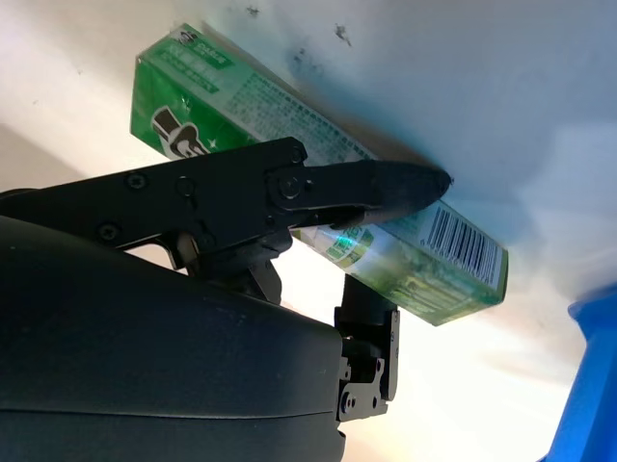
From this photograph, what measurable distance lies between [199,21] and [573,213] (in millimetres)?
134

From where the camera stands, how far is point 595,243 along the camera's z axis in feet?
0.40

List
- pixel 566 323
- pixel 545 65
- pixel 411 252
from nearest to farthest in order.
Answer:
pixel 545 65, pixel 411 252, pixel 566 323

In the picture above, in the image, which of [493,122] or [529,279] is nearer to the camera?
[493,122]

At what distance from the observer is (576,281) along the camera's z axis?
5.64 inches

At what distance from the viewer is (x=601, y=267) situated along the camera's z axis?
130 mm

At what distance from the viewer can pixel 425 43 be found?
9.3 cm

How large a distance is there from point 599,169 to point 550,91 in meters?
0.03

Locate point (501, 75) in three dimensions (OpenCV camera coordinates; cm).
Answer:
(4.4, -3.7, 8.9)

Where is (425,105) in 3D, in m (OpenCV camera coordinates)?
(0.032, -0.037, 0.110)

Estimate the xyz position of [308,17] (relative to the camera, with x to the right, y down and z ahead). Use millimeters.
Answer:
(-2, -58, 102)

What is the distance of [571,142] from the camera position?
0.312ft

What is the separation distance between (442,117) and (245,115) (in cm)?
5.7

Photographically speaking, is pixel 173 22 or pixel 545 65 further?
pixel 173 22

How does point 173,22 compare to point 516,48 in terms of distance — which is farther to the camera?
point 173,22

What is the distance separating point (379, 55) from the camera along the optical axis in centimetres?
10.2

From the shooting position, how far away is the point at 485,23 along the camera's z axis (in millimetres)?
82

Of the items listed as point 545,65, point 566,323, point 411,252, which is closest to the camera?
point 545,65

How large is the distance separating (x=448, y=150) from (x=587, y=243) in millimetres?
56

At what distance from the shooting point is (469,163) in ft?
0.40

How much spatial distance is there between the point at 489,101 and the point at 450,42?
19 mm

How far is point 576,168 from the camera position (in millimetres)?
101

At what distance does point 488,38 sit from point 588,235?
75mm
